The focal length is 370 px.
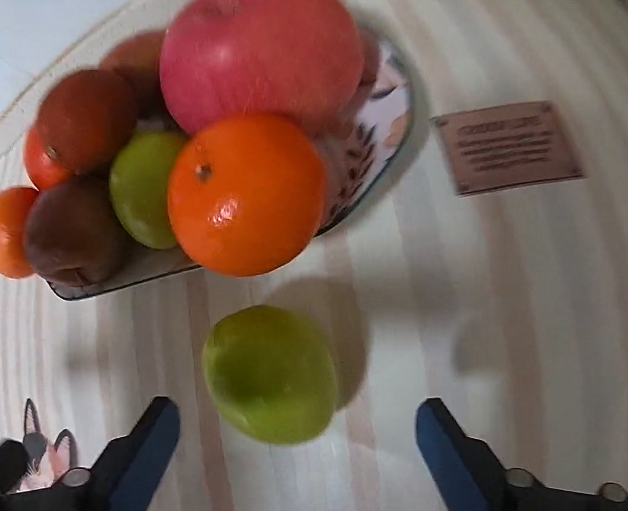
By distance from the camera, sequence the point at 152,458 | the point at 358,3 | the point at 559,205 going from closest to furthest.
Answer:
the point at 152,458
the point at 559,205
the point at 358,3

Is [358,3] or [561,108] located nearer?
[561,108]

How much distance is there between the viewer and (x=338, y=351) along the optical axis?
6.60 inches

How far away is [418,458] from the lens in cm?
14.3

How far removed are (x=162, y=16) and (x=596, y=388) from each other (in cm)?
42.4

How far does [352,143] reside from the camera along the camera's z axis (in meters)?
0.181

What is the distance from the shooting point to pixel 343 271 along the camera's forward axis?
0.581 feet

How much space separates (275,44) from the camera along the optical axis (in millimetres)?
129

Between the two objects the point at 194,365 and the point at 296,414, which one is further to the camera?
the point at 194,365

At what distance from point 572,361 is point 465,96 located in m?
0.146

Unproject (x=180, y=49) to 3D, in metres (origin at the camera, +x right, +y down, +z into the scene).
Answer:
(-0.056, -0.092, 0.135)

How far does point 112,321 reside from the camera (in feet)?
0.711

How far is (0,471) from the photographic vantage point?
0.274ft

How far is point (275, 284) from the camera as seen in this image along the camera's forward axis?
18.6cm

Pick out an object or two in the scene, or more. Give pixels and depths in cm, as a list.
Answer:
- fruit plate [389,139]: 16.2 cm
- brown card [507,147]: 16.7 cm

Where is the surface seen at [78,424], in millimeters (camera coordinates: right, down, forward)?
(-173, 119, 209)

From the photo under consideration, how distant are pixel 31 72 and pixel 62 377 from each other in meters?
0.333

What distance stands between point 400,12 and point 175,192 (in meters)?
0.200
